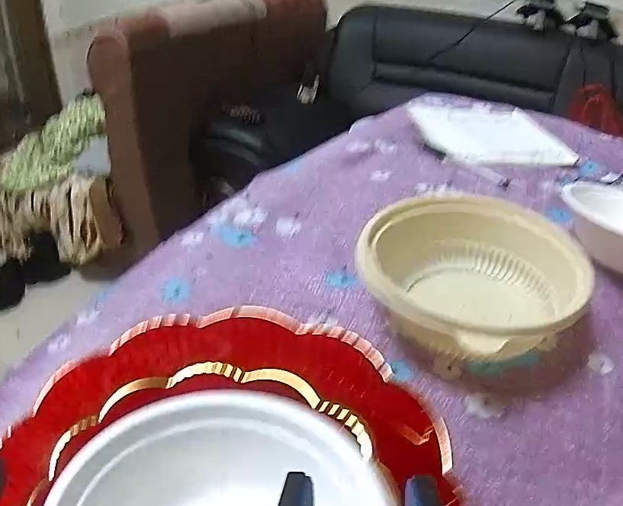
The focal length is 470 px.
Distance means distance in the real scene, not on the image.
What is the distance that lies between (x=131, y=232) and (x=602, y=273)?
1436 millimetres

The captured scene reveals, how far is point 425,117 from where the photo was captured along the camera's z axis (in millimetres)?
612

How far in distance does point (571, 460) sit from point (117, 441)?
21.5 centimetres

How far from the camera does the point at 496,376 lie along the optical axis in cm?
24.3

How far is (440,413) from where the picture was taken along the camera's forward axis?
0.224m

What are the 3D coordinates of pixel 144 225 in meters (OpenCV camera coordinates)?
(-0.528, -0.107, 1.437)

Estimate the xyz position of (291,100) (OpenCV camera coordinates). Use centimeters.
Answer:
(-7.2, -51.4, 152.3)

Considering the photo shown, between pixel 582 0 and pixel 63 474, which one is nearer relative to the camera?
pixel 63 474

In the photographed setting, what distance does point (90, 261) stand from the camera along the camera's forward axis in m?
1.844

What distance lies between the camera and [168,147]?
1346 mm

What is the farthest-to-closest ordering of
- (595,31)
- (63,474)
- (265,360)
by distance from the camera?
(595,31)
(265,360)
(63,474)

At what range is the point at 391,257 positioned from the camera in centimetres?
30.6

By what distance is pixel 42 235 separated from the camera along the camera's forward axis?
179.2cm

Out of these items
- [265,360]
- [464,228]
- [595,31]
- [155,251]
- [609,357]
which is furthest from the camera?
[595,31]

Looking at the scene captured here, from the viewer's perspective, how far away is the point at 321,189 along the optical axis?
1.437ft

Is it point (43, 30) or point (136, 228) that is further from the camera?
point (43, 30)

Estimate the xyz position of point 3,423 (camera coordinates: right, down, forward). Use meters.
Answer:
(-0.191, 0.089, 0.228)

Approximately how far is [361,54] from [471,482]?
1.595 m

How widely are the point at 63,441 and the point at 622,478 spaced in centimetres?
28.0

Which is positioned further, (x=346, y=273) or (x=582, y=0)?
(x=582, y=0)

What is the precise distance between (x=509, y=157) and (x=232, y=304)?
37.2cm

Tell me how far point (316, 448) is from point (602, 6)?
1703 millimetres

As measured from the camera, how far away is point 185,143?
138.9 centimetres
